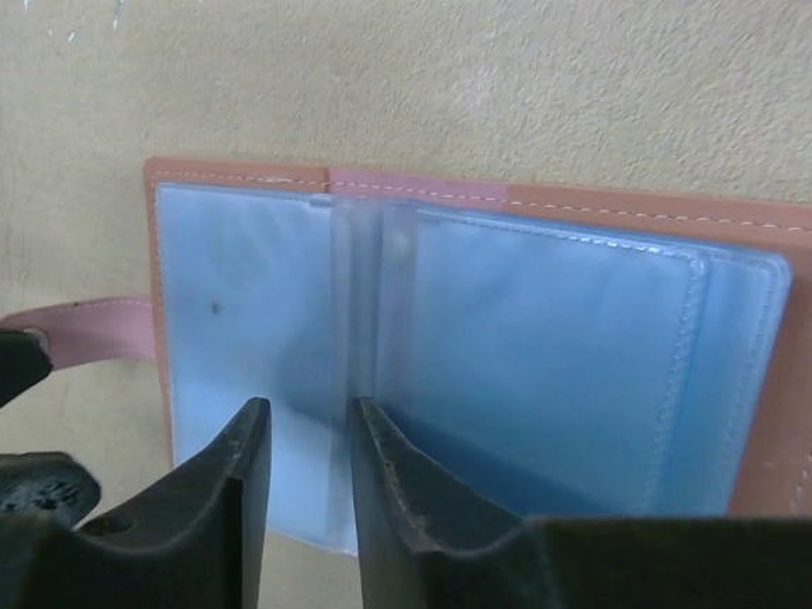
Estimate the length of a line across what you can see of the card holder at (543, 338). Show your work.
Actual size ≈ 13.8 cm
Opposite edges: (167, 357), (752, 411)
Size in the image = √((752 − 167)² + (411 − 357)²) = 587 px
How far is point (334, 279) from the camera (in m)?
0.143
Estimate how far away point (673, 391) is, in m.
0.107
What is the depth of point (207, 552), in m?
0.066
